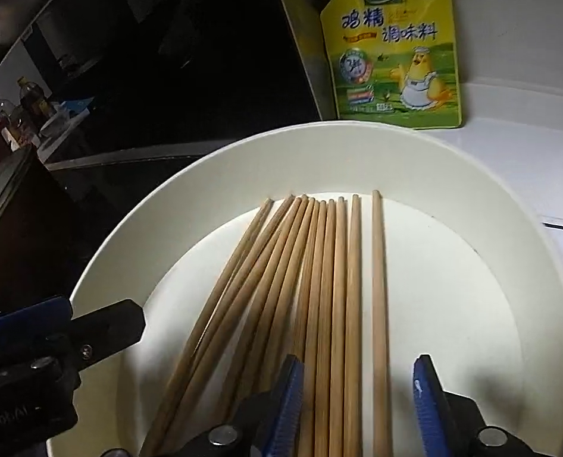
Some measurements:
(1) In terms of distance to the camera, which is greater: the plate near (534, 258) or pixel (245, 160)?
Solution: Pixel (245, 160)
(2) Give the depth of the yellow seasoning pouch near (396, 44) relative to the camera.
Solution: 29.9 centimeters
(3) What is the depth value of pixel (247, 192)?
Solution: 28.0 centimeters
(4) From the camera, how far is pixel (301, 157)?
Solution: 25.7 centimeters
(5) How much further from the lens than pixel (235, 429) is pixel (501, 345)?
Solution: 7.9 centimeters
